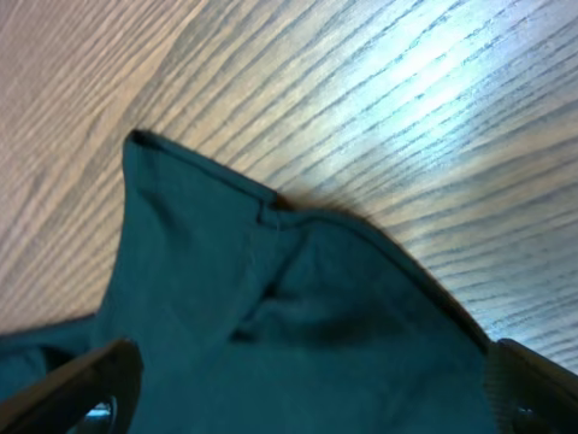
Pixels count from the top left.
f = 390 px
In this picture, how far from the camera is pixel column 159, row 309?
0.253m
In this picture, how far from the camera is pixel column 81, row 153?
0.254m
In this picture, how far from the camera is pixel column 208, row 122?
0.207m
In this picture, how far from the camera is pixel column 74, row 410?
0.071m
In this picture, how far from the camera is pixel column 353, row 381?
0.205m
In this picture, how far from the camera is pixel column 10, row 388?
0.336m
